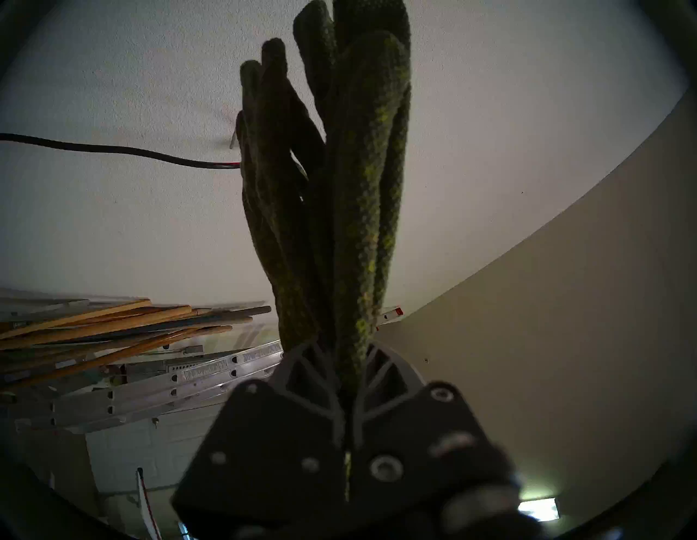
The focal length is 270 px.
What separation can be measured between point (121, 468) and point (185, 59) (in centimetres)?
338.4

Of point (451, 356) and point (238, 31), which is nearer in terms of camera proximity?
point (238, 31)

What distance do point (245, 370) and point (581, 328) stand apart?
6.747ft

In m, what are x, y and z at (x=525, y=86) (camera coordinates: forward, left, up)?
(0.638, -0.513, 0.506)

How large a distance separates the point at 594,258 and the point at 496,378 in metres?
1.117

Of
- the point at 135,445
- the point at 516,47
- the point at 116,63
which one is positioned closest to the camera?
the point at 116,63

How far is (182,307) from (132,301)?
0.197 m

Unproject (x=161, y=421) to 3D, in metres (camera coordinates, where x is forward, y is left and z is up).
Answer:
(2.416, 1.929, -1.654)

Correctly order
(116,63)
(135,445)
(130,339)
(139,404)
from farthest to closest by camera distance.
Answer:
(135,445)
(139,404)
(130,339)
(116,63)

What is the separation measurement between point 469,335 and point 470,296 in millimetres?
322

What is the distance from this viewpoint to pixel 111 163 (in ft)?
1.542

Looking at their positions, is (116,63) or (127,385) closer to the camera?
(116,63)

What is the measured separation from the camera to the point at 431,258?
59.47 inches

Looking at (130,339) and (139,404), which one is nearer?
(130,339)

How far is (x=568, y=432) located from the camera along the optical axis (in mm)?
1472

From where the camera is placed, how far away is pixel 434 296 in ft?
7.453

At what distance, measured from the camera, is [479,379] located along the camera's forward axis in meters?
2.017

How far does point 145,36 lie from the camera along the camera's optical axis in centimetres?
31.1

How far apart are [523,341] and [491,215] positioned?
1088mm

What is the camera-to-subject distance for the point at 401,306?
7.130 ft

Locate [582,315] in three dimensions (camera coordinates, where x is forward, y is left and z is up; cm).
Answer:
(147.5, -152.7, -32.4)

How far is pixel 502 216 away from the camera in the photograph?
4.331 feet

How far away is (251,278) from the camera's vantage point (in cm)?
104.0
